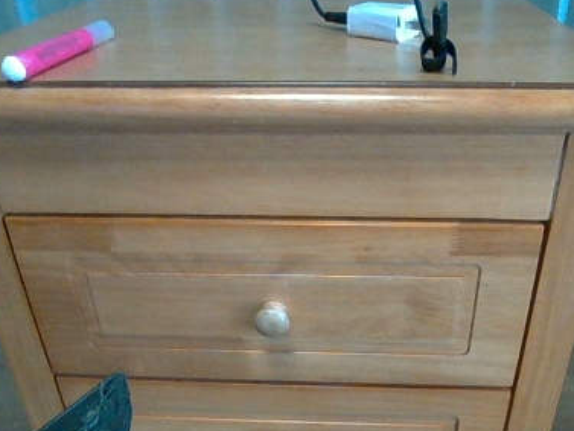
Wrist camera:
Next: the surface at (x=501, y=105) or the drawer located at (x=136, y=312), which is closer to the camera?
The surface at (x=501, y=105)
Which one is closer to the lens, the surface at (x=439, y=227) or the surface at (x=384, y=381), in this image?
The surface at (x=439, y=227)
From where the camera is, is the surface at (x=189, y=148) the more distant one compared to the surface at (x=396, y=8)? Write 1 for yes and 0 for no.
0
